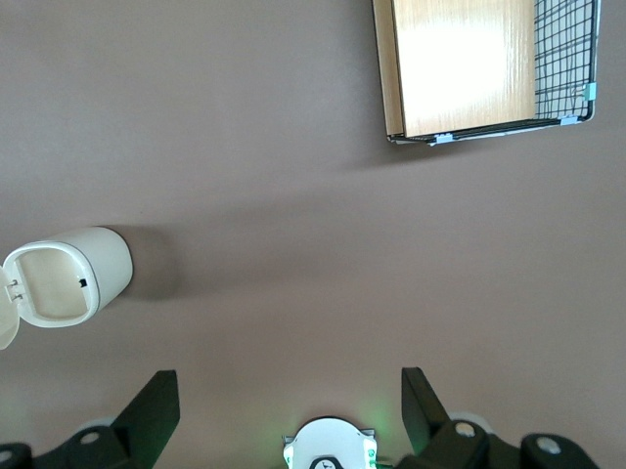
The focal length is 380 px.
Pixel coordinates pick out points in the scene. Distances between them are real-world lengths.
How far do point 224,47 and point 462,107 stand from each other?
0.37 m

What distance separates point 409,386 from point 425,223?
54.5cm

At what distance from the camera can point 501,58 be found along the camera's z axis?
1.395 ft

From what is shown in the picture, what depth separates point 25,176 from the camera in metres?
0.64

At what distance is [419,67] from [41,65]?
0.58m

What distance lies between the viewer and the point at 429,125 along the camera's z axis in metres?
0.45

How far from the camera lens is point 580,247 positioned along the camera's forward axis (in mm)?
647

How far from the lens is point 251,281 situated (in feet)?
2.23

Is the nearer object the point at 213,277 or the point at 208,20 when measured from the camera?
the point at 208,20

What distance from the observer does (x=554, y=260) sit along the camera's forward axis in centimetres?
65.4

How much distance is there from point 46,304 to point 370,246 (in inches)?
20.71

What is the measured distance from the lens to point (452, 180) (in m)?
0.62

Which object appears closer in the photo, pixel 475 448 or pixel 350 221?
pixel 475 448

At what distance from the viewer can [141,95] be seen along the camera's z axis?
60.0 centimetres

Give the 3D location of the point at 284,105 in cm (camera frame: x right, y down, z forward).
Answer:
(-5.3, -20.7, 59.9)

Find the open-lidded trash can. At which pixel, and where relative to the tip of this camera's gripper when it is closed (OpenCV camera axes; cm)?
(68,277), offset (-38.2, 1.4, 43.5)

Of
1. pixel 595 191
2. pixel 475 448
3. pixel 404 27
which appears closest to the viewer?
pixel 475 448

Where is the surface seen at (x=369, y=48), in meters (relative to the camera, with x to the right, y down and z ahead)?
(0.079, -0.287, 0.574)
